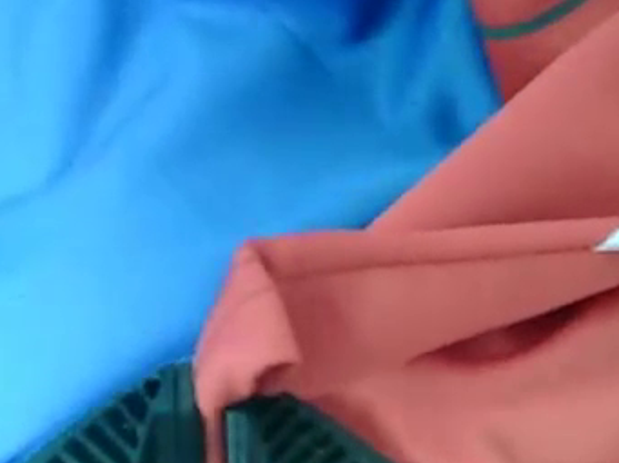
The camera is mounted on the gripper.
1. How distant is the surface at (481,413) from the surface at (51,113)? Tell me briefly.
Just about 10.0 cm.
2. What is the direct line distance between the surface at (456,22) and the surface at (58,273)? Answer in a sentence.
That's roughly 9.5 cm.
3. Depth of the surface at (456,22) from the viewer? Tell me briefly.
Somewhere near 17.2 cm.
4. Camera-to-surface at (412,433) range? Tell me briefly.
Depth: 15.5 cm.
